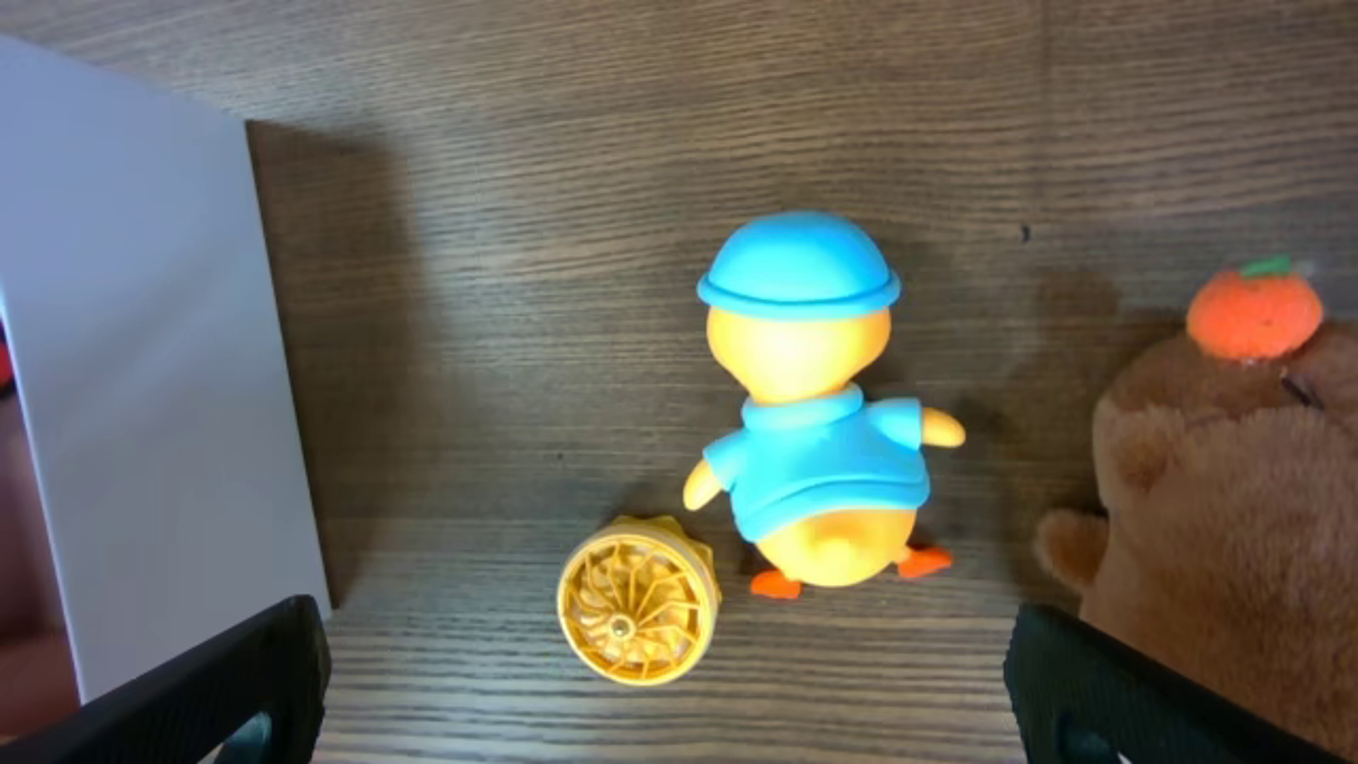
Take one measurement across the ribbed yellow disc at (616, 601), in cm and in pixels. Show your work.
Actual size: about 5.1 cm
Edges: (556, 601), (720, 601)
Size in the image = 720 - 556 = 164 px
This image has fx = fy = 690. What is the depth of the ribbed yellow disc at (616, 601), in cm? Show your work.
Depth = focal length * actual size / size in the image = 690 * 5.1 / 164 = 21.5 cm
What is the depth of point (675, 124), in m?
0.22
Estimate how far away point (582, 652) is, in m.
0.22
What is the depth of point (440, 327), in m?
0.24
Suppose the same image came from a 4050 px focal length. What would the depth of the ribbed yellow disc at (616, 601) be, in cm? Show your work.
Depth = focal length * actual size / size in the image = 4050 * 5.1 / 164 = 125.9 cm
